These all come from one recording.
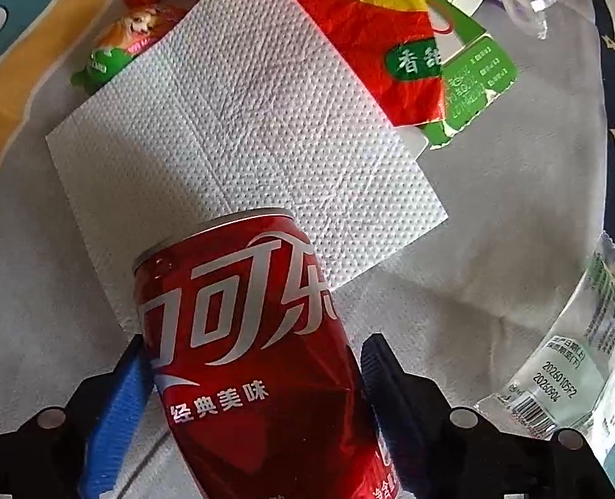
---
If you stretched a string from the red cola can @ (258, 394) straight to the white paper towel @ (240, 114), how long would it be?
4.2 inches
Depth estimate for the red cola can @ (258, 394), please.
3.6 inches
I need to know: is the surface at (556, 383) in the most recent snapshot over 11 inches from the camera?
nope
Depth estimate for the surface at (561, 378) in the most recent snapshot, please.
4.9 inches
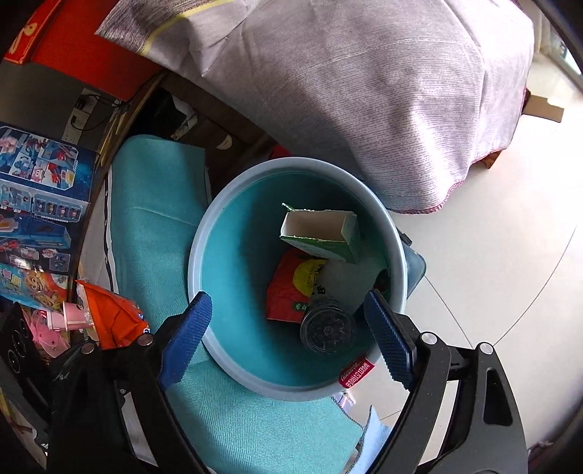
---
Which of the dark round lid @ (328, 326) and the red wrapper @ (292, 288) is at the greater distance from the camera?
the red wrapper
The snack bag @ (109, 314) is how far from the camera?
4.3 inches
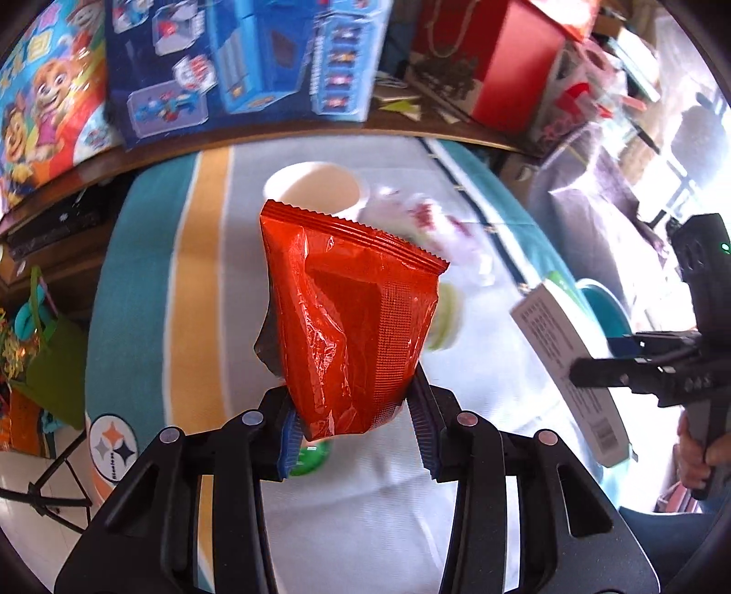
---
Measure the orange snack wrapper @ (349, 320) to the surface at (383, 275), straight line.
0.7 inches
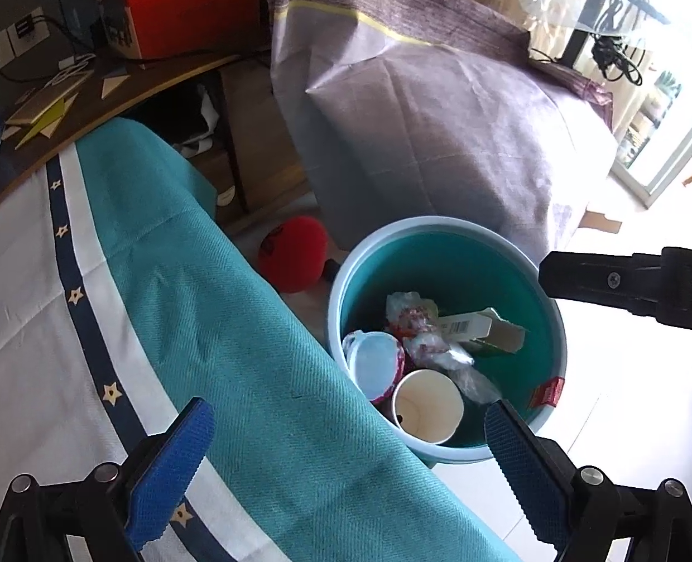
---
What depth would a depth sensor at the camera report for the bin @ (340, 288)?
11.4 inches
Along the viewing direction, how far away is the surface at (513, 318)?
13.8 inches
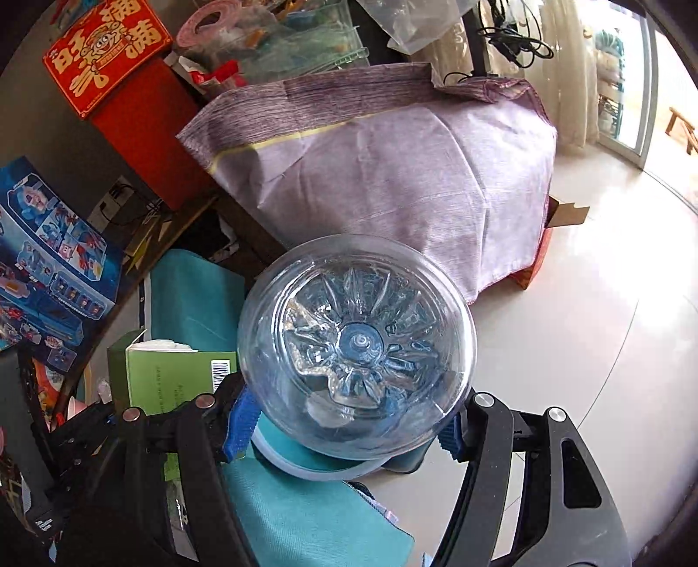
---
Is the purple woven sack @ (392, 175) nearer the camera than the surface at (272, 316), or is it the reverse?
the surface at (272, 316)
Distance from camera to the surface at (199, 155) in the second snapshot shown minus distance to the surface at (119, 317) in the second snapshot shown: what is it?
14.0 inches
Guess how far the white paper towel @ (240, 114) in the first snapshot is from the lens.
5.9 inches
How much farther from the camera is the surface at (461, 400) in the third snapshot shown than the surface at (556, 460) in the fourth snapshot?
5.7 inches
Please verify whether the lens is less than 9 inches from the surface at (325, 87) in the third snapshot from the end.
nope
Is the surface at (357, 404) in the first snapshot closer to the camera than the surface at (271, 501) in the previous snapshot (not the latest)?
yep
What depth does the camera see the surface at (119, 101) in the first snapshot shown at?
6.2 inches
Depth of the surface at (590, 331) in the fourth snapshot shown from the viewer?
30.8 inches
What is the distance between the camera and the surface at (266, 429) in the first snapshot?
3.5 inches
